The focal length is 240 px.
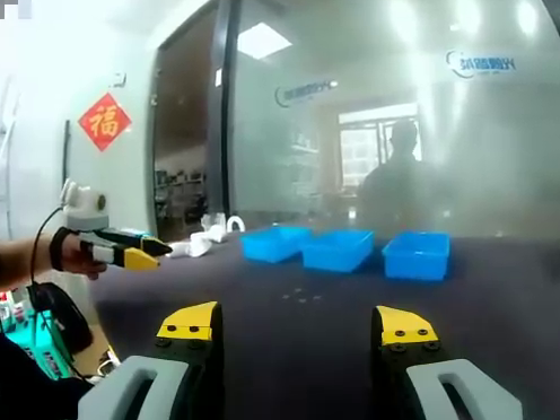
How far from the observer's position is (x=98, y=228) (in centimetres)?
29.5

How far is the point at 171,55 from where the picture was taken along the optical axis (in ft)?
4.770

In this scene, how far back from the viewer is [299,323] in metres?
0.270

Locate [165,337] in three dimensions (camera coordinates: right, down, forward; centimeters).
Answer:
(-4.4, 4.8, 7.4)

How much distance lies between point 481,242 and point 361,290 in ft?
1.356

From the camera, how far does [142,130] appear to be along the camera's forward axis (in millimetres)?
1545

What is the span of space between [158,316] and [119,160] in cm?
161.1

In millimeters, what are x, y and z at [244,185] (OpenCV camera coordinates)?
(-152, -102, 1015)

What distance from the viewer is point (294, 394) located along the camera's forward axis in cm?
15.2

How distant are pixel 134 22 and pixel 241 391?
2.392 m

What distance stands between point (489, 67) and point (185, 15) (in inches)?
75.27

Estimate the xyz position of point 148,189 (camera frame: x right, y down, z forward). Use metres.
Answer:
(-1.009, -0.144, 1.631)

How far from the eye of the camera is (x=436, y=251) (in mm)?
431

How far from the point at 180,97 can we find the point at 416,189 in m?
1.491

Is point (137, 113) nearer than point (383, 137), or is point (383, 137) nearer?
point (383, 137)

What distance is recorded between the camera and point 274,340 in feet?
0.779

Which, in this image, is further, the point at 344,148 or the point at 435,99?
the point at 344,148

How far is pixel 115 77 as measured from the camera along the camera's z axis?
4.253 ft

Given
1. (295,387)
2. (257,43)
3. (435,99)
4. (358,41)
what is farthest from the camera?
(257,43)

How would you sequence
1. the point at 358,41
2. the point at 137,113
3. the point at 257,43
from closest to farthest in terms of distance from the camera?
the point at 358,41
the point at 257,43
the point at 137,113

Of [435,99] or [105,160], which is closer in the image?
[435,99]

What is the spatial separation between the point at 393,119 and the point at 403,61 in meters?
0.202

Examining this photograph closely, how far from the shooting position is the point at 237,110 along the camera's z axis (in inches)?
39.28
